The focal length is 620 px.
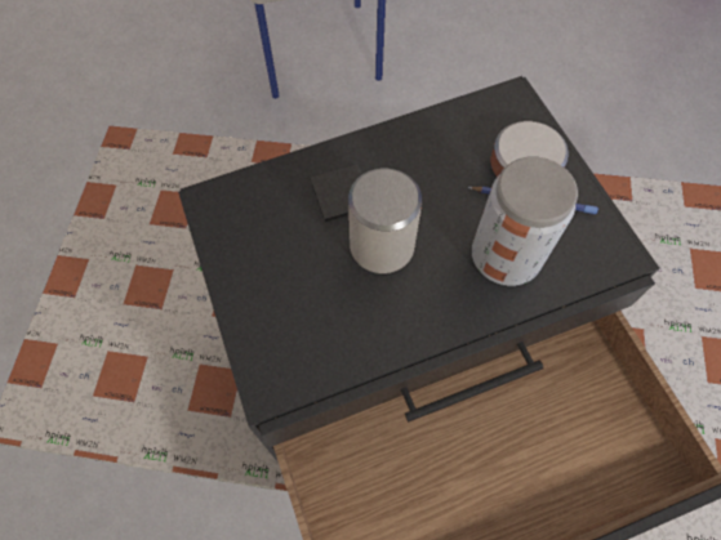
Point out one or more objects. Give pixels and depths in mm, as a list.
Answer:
- jar [524,219]: 576 mm
- can [383,219]: 613 mm

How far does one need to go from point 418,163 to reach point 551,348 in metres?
0.303

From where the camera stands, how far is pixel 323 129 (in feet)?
6.983

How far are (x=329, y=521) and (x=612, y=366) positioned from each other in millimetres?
407

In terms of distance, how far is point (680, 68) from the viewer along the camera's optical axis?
7.325 feet

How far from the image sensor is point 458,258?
2.355 ft

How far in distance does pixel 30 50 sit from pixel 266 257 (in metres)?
2.132

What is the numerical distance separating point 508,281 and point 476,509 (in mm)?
279

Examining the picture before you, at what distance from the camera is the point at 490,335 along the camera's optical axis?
0.689 m

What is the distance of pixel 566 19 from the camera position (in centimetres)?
233.7

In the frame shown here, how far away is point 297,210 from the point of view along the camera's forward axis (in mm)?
744

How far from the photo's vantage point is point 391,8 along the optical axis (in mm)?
2371

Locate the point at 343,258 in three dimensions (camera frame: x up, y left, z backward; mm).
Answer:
(14, 20, -718)

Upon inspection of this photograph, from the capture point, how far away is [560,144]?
74.1 cm

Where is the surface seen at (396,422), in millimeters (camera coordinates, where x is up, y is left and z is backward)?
(-191, -45, -800)
